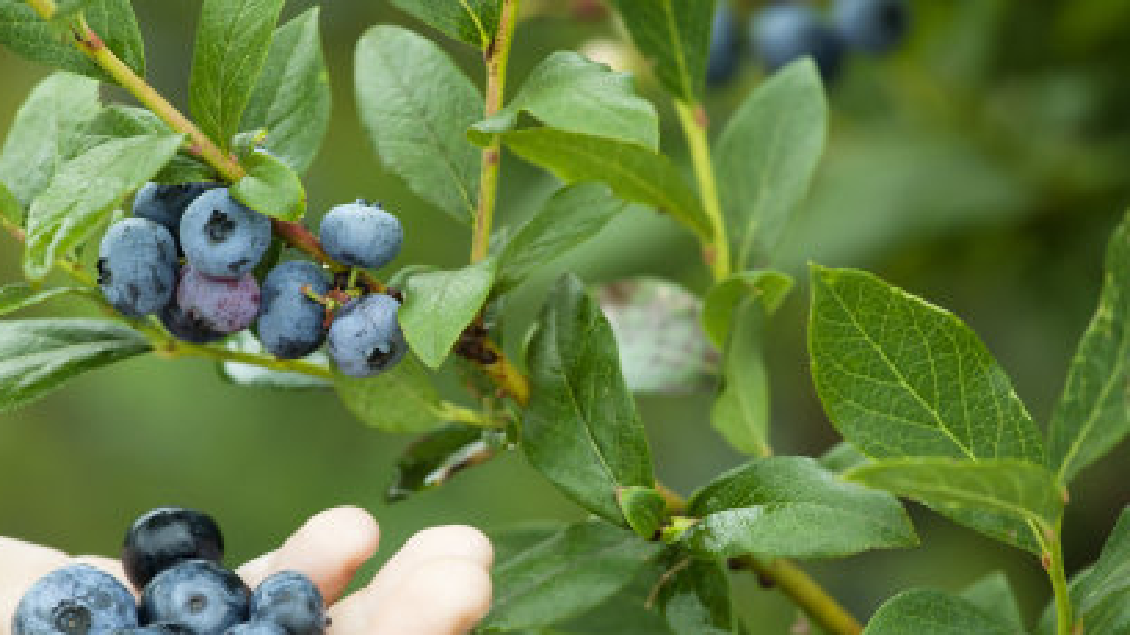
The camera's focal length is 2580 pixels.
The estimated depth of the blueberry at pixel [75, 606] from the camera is 38 centimetres.
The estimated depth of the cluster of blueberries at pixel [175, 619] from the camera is 38 centimetres.
